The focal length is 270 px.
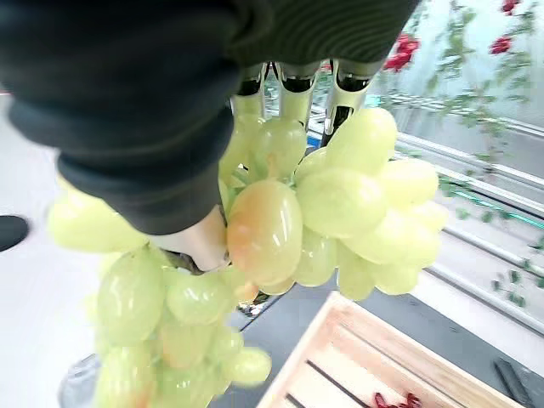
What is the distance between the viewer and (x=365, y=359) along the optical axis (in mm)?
490

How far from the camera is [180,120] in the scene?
0.168 feet

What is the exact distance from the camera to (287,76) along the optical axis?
125 millimetres

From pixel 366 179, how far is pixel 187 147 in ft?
0.21

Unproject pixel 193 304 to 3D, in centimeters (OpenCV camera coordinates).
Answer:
(-2.4, 3.2, 9.8)

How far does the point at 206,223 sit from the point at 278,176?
0.188ft

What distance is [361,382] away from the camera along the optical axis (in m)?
0.47

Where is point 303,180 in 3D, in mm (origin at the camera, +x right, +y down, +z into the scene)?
(18, -15, 108)

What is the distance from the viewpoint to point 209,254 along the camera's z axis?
8.4 cm

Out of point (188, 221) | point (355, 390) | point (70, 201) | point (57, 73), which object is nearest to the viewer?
point (57, 73)

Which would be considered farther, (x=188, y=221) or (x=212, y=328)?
(x=212, y=328)

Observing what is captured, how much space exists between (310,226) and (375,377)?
514 mm

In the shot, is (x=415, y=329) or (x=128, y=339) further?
(x=415, y=329)

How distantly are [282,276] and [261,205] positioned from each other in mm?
25

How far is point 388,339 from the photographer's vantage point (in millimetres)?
463

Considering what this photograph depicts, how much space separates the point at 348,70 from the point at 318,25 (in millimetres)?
52

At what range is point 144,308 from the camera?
0.321 ft

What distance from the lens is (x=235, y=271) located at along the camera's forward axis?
107 millimetres

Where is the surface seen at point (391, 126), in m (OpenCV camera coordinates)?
(0.047, -0.033, 0.096)

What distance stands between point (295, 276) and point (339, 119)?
0.263 ft

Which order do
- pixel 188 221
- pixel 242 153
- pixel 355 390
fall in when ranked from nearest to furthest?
pixel 188 221
pixel 242 153
pixel 355 390

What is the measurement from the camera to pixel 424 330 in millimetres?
573
